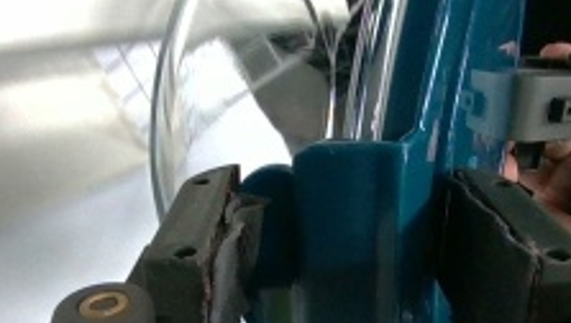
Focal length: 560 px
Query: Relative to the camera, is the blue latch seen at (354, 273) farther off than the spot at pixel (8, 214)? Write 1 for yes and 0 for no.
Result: 0
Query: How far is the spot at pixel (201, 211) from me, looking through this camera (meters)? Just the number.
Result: 0.090
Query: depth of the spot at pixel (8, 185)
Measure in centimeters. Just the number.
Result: 31.6
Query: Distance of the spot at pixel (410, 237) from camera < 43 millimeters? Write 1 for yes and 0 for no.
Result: 0
